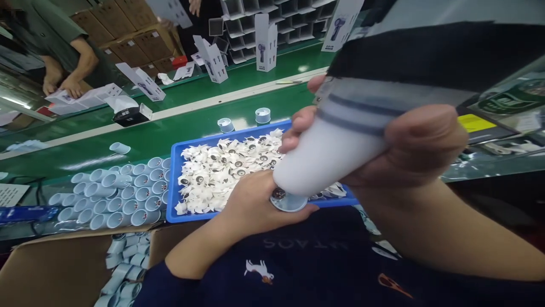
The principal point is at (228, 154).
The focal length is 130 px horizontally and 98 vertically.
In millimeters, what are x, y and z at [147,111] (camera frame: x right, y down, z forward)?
(-431, -299, 709)

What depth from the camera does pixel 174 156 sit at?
42.7 centimetres

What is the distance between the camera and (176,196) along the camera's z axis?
0.369 meters

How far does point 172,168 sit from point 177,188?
79 millimetres

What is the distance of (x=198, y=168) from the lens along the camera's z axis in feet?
1.317

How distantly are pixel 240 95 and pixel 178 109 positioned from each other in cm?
32.6

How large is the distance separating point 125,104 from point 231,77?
61.7 cm

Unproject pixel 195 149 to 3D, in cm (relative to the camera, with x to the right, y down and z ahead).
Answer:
(-10.7, -2.1, 43.5)

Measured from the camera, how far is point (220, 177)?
353 mm

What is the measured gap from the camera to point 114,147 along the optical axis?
23.11 inches

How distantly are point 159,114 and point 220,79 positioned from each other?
416 millimetres

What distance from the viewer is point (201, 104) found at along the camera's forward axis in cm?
67.0

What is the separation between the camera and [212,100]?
2.158 ft

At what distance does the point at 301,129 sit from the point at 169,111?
75.6 centimetres

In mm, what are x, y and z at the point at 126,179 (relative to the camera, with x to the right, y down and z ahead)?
(-328, 105, 430)

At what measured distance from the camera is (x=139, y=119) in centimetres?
70.1

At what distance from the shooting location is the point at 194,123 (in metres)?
0.757
